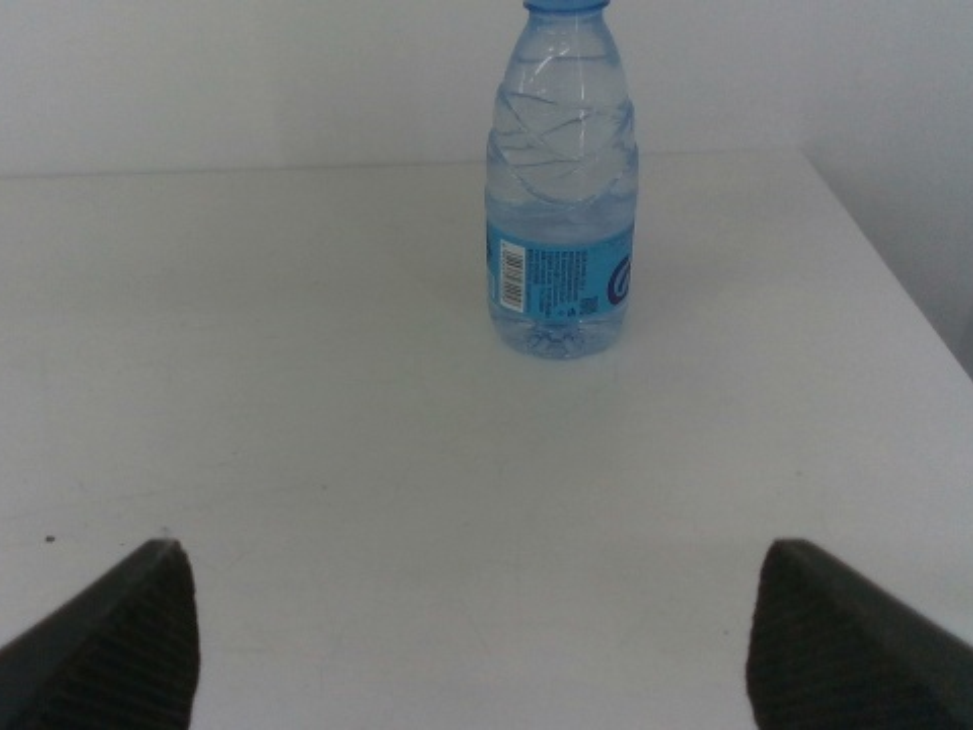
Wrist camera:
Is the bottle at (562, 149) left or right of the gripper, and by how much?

Right by 4.6 cm

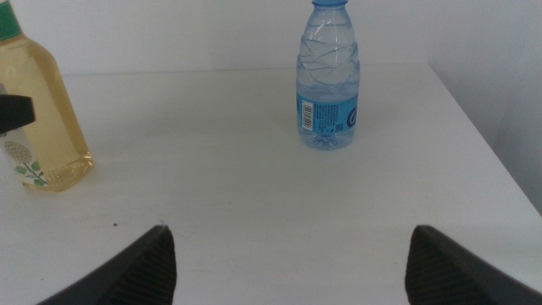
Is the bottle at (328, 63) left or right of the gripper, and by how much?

Right by 4.6 cm

